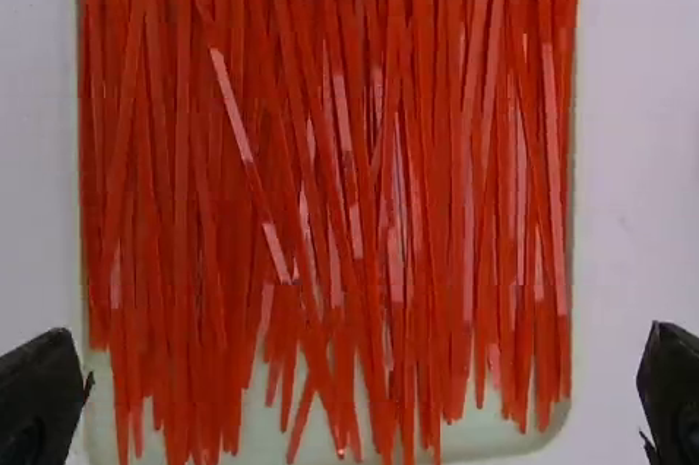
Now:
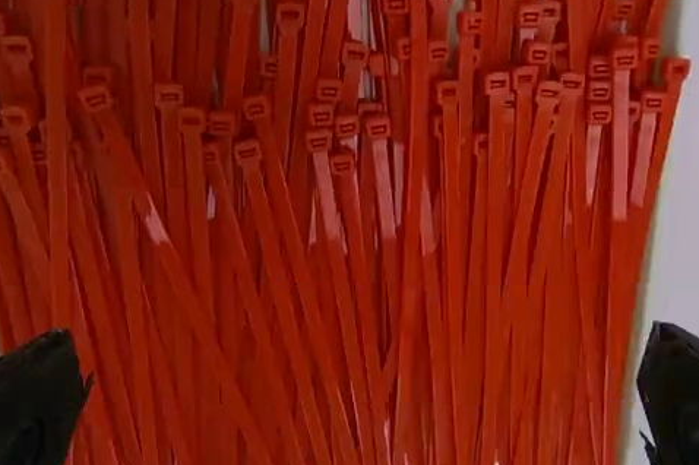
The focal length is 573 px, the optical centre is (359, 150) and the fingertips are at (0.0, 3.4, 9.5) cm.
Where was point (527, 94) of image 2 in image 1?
out of view
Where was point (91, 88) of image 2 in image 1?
out of view
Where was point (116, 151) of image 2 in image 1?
out of view
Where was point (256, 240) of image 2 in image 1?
[278, 35]
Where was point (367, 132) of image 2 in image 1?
out of view
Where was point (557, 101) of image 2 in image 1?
out of view
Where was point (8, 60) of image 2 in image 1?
out of view
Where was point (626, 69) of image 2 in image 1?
out of view
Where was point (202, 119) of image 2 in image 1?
out of view
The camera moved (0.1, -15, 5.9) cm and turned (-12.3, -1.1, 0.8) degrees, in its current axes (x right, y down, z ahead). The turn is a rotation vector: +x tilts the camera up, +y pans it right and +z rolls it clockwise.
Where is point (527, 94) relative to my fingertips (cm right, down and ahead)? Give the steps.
In image 1: out of view, so can't triangulate
Depth by eye ~ 21.1 cm
Right of the camera = (x - centre x) * depth / focal length = (527 - 359) * 21.1 / 573 = 6.2 cm
Down from the camera = (y - centre y) * depth / focal length = (94 - 150) * 21.1 / 573 = -2.1 cm
Offset = (right, down, depth) - fingertips = (6.2, -2.1, 21.1) - (0.0, 3.4, 9.5) = (6.2, -5.5, 11.6) cm
If I closed now, would that point be between the fingertips? no
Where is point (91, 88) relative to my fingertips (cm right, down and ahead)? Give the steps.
In image 1: out of view, so can't triangulate
Depth by eye ~ 18.4 cm
Right of the camera = (x - centre x) * depth / focal length = (91 - 359) * 18.4 / 573 = -8.6 cm
Down from the camera = (y - centre y) * depth / focal length = (88 - 150) * 18.4 / 573 = -2.0 cm
Offset = (right, down, depth) - fingertips = (-8.6, -2.0, 18.4) - (0.0, 3.4, 9.5) = (-8.6, -5.4, 8.9) cm
If I closed now, would that point be between the fingertips? no
